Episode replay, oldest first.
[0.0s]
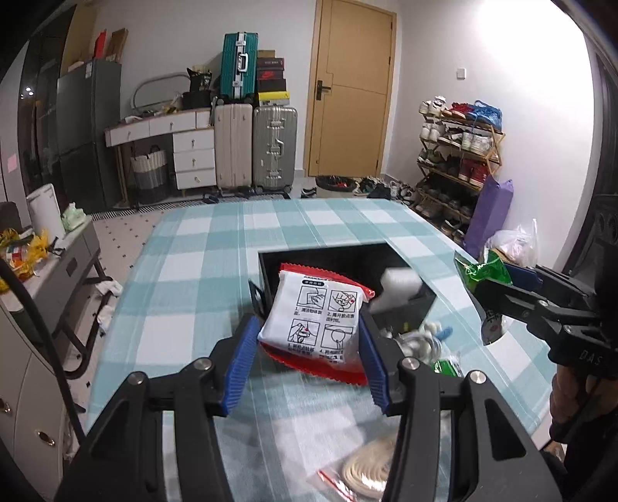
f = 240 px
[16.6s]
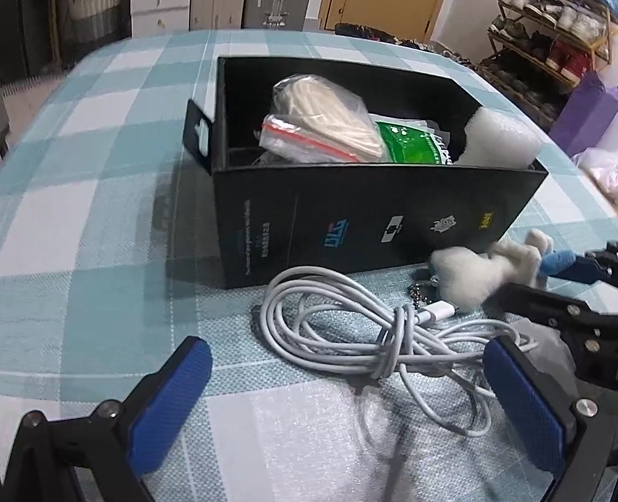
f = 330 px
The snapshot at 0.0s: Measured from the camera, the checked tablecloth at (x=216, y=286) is 32.2 cm away.
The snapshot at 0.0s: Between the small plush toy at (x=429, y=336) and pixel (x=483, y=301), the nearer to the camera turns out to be pixel (x=483, y=301).
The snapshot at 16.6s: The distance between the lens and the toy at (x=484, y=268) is 16.0 cm.
